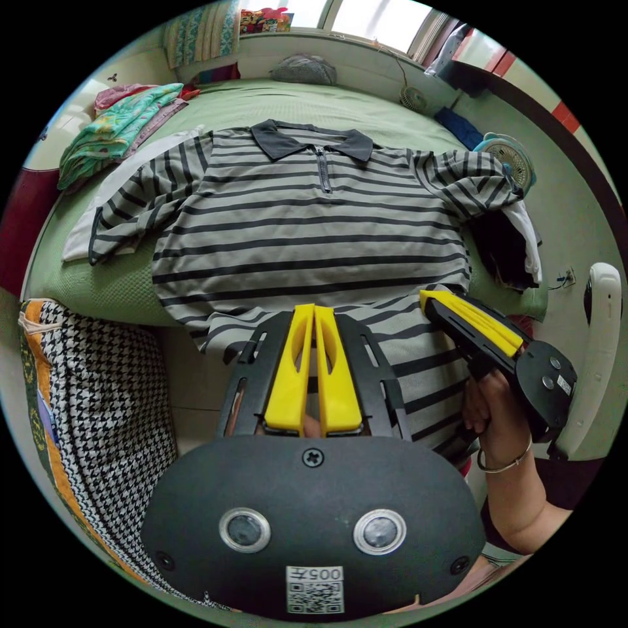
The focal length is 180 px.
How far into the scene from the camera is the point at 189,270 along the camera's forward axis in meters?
0.216

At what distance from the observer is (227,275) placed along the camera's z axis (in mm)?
229

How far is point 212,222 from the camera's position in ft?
0.742

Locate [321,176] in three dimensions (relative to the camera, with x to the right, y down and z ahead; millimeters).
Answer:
(9, -251, 266)

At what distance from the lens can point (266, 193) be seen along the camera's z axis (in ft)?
0.808

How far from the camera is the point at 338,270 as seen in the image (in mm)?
254

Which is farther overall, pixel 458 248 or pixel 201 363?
pixel 201 363

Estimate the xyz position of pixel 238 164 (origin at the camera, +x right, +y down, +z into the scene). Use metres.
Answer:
(-0.141, -0.280, 0.242)

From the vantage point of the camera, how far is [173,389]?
0.538 metres

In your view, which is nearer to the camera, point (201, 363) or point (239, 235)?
point (239, 235)

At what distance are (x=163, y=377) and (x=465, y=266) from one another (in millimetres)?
939

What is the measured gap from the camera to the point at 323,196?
0.843ft

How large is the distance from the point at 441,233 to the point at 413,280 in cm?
13.2

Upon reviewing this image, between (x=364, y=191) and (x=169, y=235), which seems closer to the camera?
(x=169, y=235)

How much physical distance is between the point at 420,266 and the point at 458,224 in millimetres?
176

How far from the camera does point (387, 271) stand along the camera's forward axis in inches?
10.45

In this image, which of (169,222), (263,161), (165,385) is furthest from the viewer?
(165,385)

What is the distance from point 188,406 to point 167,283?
0.570 meters

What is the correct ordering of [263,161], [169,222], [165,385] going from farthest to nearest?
1. [165,385]
2. [263,161]
3. [169,222]

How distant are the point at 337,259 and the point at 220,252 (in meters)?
0.166

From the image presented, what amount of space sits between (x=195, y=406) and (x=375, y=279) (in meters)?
0.715

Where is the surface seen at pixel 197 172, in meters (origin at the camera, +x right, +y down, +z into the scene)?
(-0.212, -0.261, 0.220)

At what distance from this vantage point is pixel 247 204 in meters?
0.240
